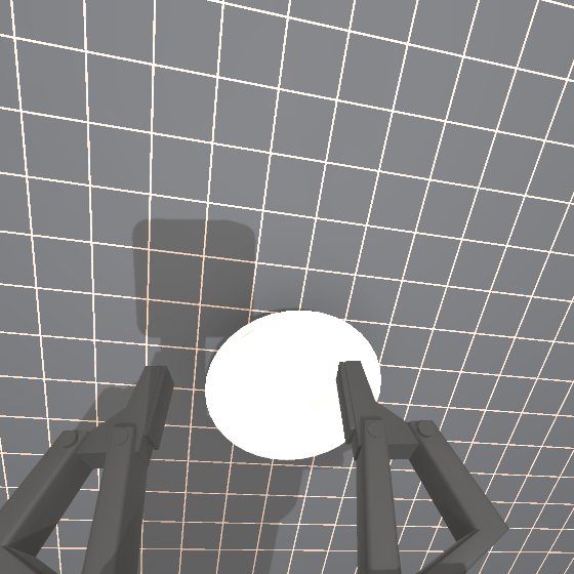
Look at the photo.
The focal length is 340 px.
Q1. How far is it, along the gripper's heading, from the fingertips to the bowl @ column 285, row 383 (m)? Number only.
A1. 0.016

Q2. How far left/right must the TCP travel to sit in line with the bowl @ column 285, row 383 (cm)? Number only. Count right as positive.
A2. 1.2

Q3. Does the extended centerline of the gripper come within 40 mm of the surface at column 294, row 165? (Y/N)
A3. N

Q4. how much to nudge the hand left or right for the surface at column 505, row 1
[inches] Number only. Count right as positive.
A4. 3.6

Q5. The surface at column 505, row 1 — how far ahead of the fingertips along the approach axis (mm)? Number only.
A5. 85

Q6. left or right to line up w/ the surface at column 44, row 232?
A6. left

